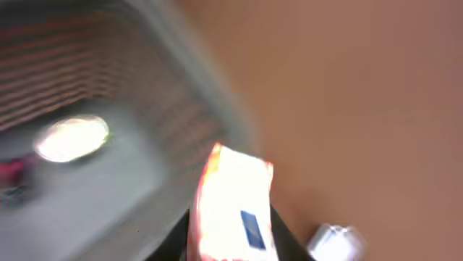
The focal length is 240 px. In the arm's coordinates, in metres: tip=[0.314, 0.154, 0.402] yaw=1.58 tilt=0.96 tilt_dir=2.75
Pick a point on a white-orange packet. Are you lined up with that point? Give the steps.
White-orange packet: pixel (231, 192)
Where the gripper would land if lowered straight down: (122, 225)
Error right in the picture ≈ -0.014 m (measured parallel to the ground, though from here the point appears right of the landing spot)
Error up in the picture ≈ 0.004 m
Picture right, in the arm's axes = (cos(yaw), sin(yaw)) = (cos(1.58), sin(1.58)) = (-0.009, 1.000)
Picture up, in the arm's axes = (-sin(yaw), cos(yaw)) = (-1.000, -0.009)
Move = error right · picture right + error up · picture up = -0.014 · (-0.009, 1.000) + 0.004 · (-1.000, -0.009) = (-0.004, -0.014) m
New position = tip + move = (0.314, 0.154) + (-0.004, -0.014) = (0.310, 0.140) m
Length of the move = √((-0.004)² + (-0.014)²) = 0.015 m
Lined up (within 0.02 m)? 0.015 < 0.02, so yes
